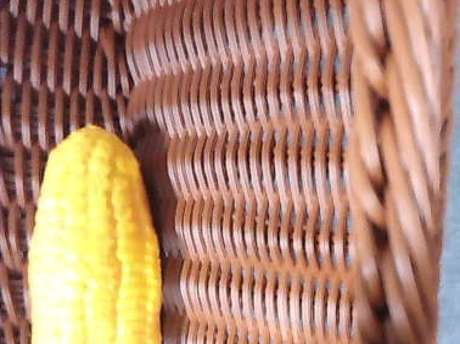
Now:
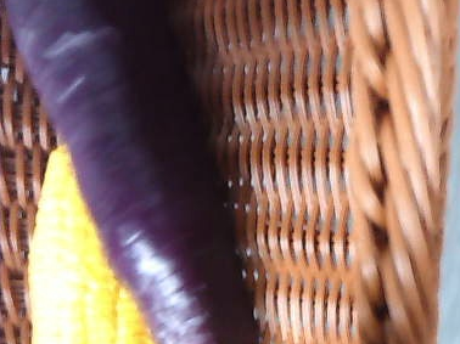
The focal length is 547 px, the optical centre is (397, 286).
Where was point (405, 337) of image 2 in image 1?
moved
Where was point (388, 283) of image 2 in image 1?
moved
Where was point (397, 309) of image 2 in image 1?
moved
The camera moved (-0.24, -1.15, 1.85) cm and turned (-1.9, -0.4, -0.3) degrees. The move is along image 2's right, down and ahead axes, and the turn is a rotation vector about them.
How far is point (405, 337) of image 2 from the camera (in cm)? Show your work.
Match in image 1: it moved, so can't triangulate
Depth by eye ≈ 9.3 cm
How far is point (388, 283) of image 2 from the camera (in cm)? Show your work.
Match in image 1: it moved, so can't triangulate
Depth by eye ≈ 9.2 cm
